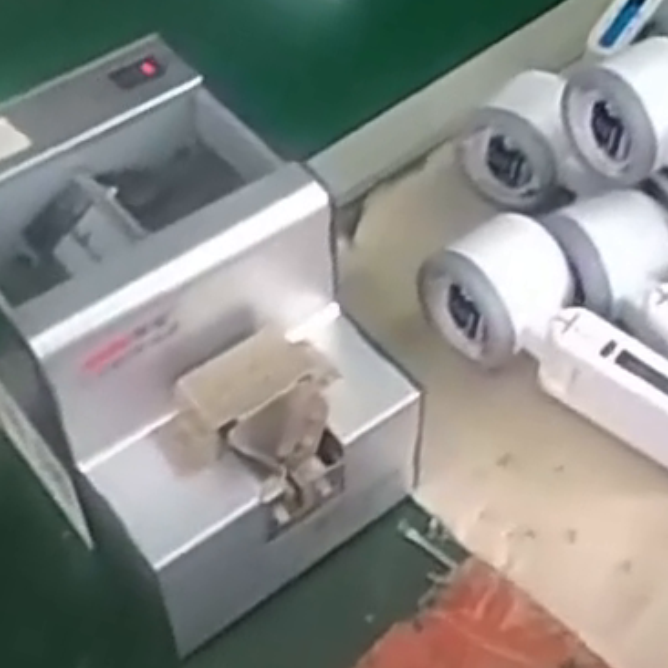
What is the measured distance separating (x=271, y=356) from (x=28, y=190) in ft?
0.365

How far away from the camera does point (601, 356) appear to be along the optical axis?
512mm

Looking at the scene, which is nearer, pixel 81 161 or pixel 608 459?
pixel 81 161

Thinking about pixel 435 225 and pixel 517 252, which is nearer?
pixel 517 252

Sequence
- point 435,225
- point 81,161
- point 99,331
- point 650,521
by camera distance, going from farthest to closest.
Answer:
point 435,225, point 650,521, point 81,161, point 99,331

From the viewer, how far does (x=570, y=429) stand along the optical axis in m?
0.539

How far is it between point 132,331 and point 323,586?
5.52 inches

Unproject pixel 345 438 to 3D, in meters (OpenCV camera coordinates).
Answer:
(0.005, 0.039, 0.451)

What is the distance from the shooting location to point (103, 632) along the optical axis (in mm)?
487

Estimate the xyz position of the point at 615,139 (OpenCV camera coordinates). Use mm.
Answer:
(130, -90, 552)

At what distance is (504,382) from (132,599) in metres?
0.189

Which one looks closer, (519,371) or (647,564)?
(647,564)

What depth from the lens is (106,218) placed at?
1.499 feet

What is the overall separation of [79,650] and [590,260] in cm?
27.5

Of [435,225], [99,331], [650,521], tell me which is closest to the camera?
[99,331]

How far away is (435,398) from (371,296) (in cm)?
6.2

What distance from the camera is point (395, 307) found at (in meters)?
0.577

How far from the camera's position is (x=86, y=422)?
444 millimetres

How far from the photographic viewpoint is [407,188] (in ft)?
2.056

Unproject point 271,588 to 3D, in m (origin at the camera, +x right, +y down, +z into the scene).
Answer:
(-0.025, 0.100, 0.481)

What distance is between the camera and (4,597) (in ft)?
1.630

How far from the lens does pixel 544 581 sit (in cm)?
49.9

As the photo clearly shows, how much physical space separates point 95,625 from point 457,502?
0.156 meters
